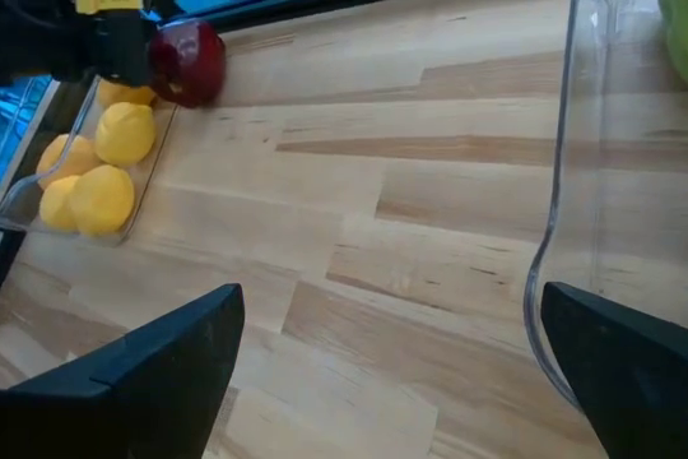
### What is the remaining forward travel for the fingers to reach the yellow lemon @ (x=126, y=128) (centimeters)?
33 cm

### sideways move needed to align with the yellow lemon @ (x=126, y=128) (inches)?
left 10 in

